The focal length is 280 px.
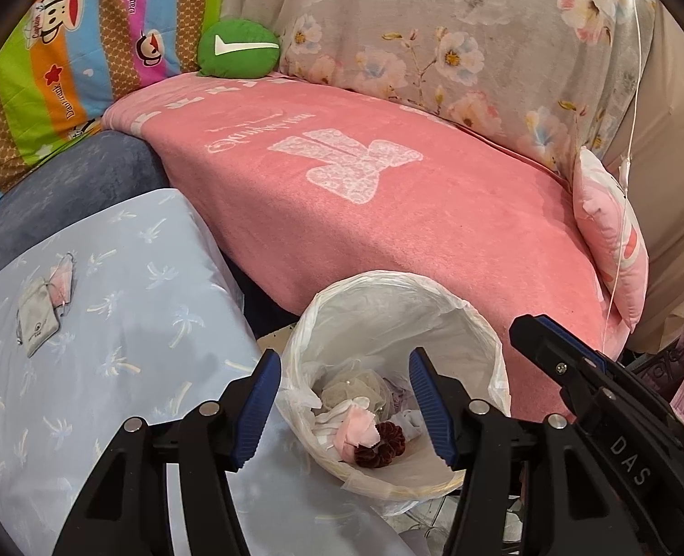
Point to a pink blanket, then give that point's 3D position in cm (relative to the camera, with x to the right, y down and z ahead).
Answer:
(385, 189), at (6.7, -13.7, 41.4)

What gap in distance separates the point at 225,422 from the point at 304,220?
334 millimetres

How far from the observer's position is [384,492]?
17.5 cm

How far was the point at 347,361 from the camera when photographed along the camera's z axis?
44.1 cm

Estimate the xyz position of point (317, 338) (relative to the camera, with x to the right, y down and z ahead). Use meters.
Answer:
(-0.029, 0.072, 0.328)

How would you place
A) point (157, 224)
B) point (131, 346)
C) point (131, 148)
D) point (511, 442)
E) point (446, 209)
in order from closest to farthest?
point (511, 442)
point (131, 346)
point (157, 224)
point (446, 209)
point (131, 148)

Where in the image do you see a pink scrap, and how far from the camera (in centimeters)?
(356,432), 35.0 centimeters

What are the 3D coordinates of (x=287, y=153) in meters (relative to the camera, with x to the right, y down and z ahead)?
(-0.092, -0.207, 0.428)

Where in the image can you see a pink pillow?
[613,253]

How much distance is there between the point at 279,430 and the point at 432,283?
0.781 feet

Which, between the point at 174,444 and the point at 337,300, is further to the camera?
the point at 337,300

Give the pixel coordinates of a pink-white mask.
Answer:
(62, 280)

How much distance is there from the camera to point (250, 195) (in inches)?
16.15

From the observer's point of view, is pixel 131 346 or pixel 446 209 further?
pixel 446 209

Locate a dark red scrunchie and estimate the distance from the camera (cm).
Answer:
[381,444], 35.4 cm

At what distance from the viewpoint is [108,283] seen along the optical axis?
0.266 m

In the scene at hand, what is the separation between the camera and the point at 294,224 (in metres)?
0.396

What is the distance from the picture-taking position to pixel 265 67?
87.6 cm

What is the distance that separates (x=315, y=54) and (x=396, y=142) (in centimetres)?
64.4

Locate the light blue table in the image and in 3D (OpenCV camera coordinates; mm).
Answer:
(126, 321), at (-242, 48, 243)

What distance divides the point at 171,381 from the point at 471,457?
0.258 m

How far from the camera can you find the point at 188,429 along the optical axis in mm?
64

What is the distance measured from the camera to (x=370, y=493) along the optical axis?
0.174 metres
